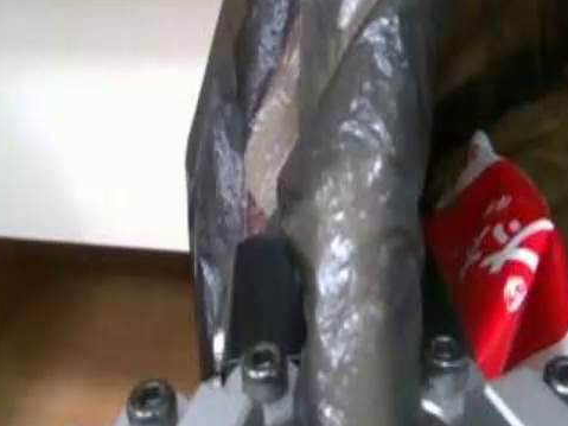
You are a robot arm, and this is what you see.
Along the camera's viewing axis, the spot at pixel (17,110) is 31.0 centimeters out.
The spot at pixel (172,156) and the spot at pixel (140,345) sit about 32.0 centimeters from each other.
Looking at the spot at pixel (205,25) and the spot at pixel (106,377), what sits nearer the lens is the spot at pixel (205,25).
In camera coordinates, the spot at pixel (75,396) has a depth of 55.7 centimeters.
The spot at pixel (140,345) lies at roughly 59.5 centimeters from the camera.
Seen from the camera, the spot at pixel (172,156) lies at a depth of 31.5 centimeters.
Going straight from the spot at pixel (122,177) to the spot at pixel (17,110) covers 6.2 centimeters.
The spot at pixel (122,177) sits 32.8 centimeters from the camera.
